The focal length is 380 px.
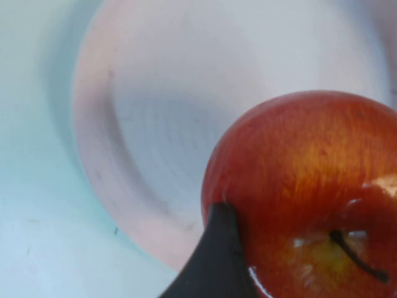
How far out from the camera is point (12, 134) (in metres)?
0.232

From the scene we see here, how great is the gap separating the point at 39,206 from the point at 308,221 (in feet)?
0.645

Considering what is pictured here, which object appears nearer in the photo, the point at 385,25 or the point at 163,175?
the point at 385,25

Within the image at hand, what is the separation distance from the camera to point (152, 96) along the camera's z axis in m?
0.209

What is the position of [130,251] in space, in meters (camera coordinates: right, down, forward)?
(-0.043, 0.062, 0.249)

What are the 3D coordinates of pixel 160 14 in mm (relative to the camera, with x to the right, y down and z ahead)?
(-18, -73, 191)

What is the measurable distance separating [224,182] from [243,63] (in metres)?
0.105

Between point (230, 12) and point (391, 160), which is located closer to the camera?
point (391, 160)

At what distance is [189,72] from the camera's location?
0.203 meters

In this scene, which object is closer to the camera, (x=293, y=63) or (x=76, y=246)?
(x=293, y=63)

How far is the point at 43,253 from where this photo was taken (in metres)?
0.259

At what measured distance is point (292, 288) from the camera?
10.5 centimetres

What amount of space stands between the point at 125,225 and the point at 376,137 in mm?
174

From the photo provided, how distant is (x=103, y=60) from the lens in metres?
0.202

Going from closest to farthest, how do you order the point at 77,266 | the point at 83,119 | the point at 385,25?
the point at 385,25
the point at 83,119
the point at 77,266

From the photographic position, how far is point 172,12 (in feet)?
0.628

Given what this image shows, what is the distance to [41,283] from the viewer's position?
0.881 ft

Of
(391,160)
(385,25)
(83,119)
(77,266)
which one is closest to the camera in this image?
(391,160)

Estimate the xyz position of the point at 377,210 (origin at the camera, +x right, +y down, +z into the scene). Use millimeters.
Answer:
(48, 14, 100)

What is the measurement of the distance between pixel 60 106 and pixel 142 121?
2.00 inches

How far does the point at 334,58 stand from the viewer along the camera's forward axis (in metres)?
0.192

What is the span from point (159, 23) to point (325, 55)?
0.281 ft
